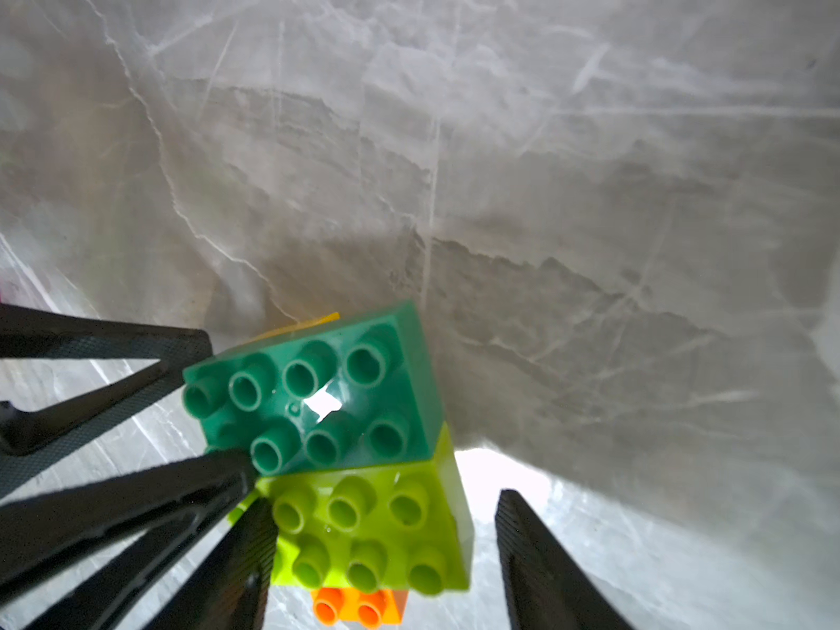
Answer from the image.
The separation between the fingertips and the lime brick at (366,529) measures 0.009 m.
